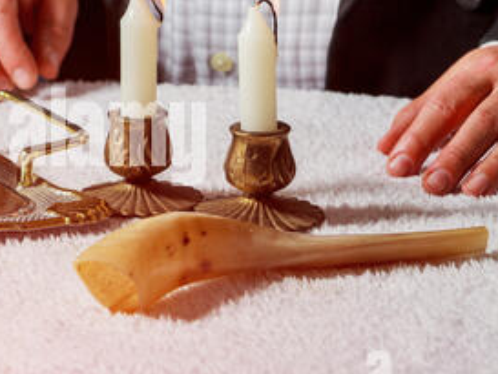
Judging by the image, how wide do you think the brass candlestick seen at (261,183) is?
6.6 centimetres
Length of the shofar horn seen at (239,250) (longest side)?
20.6 centimetres
How far away does the white candle seen at (139,59) sit from the point where this was shot?
85.3 centimetres
